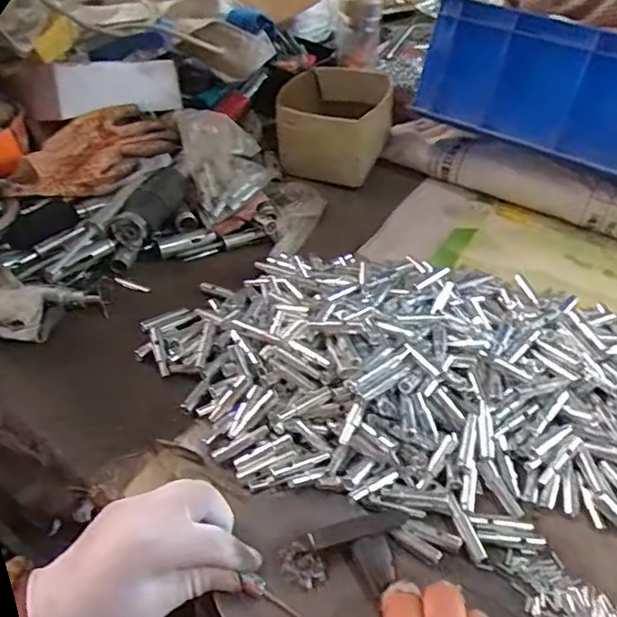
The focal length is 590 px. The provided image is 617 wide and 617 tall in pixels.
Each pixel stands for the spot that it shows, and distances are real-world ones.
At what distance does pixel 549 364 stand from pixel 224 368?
0.294 m

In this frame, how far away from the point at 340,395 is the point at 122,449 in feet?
0.620

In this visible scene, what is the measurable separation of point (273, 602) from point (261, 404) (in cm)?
15.9

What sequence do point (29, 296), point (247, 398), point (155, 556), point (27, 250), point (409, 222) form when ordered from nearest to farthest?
point (155, 556)
point (247, 398)
point (29, 296)
point (27, 250)
point (409, 222)

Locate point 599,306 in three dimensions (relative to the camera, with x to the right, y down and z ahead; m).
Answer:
(0.316, -0.003, 0.643)

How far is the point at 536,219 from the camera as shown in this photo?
797 millimetres

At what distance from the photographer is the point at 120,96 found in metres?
0.733

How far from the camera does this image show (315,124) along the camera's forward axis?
0.752 m

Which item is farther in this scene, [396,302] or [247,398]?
[396,302]

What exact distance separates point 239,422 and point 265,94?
56.1 cm

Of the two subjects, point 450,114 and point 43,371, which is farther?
point 450,114

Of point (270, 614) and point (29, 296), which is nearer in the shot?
point (270, 614)

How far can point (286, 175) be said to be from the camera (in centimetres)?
81.5

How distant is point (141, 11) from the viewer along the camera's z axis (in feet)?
2.415

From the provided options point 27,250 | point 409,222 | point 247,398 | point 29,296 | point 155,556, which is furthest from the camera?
point 409,222

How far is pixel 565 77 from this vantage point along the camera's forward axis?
68.7cm

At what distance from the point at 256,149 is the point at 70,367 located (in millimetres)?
378

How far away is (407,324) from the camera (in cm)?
55.5

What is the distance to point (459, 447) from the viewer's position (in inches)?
19.30

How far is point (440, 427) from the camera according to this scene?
1.692ft

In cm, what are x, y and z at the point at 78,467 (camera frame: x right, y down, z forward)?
(-18.7, 12.8, 47.7)

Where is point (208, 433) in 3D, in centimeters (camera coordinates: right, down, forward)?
(-8.6, 10.7, 50.6)

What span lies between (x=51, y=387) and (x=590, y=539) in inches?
18.97
